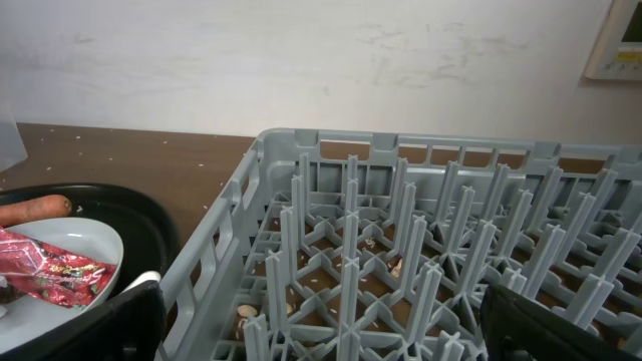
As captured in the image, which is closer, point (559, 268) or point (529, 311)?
point (529, 311)

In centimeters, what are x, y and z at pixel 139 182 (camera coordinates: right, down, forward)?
(-26.8, 0.3, 48.7)

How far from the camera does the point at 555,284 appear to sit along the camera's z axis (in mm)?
308

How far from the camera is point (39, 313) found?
275 millimetres

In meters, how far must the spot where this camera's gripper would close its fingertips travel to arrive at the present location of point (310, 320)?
0.20

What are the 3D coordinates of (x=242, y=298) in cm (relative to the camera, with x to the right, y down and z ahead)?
(-6.7, 10.5, 28.8)

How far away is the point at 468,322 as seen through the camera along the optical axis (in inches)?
10.55

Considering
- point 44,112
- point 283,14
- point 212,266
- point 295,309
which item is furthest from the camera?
point 44,112

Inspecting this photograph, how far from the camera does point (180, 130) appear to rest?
0.67m

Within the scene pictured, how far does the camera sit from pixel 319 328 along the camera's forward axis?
10.21 inches

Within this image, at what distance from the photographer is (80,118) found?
2.232 feet

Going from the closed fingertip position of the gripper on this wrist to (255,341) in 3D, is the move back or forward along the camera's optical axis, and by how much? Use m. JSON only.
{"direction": "forward", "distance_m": 0.086}

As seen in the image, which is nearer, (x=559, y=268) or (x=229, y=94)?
(x=559, y=268)

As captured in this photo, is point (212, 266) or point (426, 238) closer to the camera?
point (212, 266)

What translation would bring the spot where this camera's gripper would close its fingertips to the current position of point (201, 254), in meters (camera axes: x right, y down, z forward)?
(-0.080, 0.016, 0.128)

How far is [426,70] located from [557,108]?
0.781 feet

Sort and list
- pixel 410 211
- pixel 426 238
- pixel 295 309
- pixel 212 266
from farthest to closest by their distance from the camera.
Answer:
pixel 426 238 → pixel 410 211 → pixel 295 309 → pixel 212 266

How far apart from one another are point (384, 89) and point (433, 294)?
0.43 metres

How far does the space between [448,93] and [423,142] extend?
0.747 ft

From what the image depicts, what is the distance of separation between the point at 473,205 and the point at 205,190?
37.0 cm

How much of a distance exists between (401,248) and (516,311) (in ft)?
0.89

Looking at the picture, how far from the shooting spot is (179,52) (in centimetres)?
58.8

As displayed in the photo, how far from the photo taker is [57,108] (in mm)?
675

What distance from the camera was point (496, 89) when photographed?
55.6 cm

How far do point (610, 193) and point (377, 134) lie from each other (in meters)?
0.31

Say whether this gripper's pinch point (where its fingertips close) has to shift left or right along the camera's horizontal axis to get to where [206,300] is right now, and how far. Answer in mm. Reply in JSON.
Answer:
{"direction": "left", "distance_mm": 80}

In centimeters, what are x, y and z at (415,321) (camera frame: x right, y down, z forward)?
(7.2, 10.4, 23.9)
